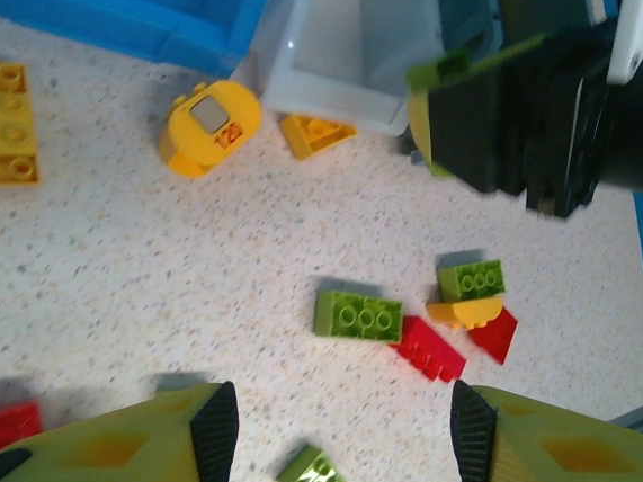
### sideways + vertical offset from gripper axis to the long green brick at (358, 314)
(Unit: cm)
It's 0.9 cm to the right and 11.1 cm down.

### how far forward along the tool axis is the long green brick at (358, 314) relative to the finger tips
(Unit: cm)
Looks like 18.7 cm.

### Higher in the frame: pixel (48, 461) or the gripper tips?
In the frame, the gripper tips appear higher than pixel (48, 461).

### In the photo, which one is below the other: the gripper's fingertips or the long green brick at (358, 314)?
The gripper's fingertips appear below the long green brick at (358, 314) in the photo.

